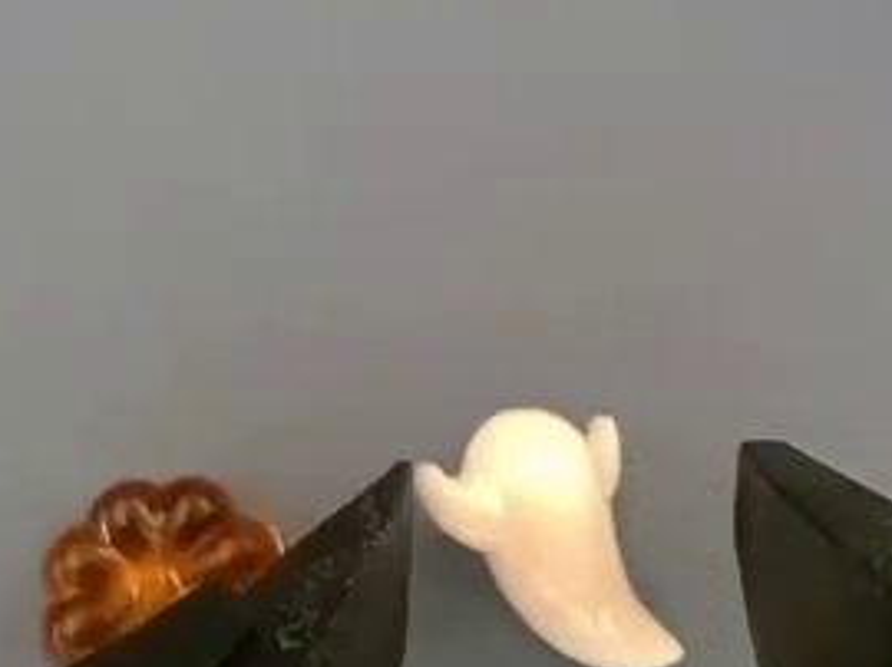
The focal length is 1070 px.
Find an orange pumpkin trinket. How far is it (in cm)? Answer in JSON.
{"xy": [153, 566], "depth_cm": 10.4}
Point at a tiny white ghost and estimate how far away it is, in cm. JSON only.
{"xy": [550, 543], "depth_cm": 11.5}
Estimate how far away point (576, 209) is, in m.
0.135
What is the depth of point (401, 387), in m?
0.124
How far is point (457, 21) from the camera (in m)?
0.141
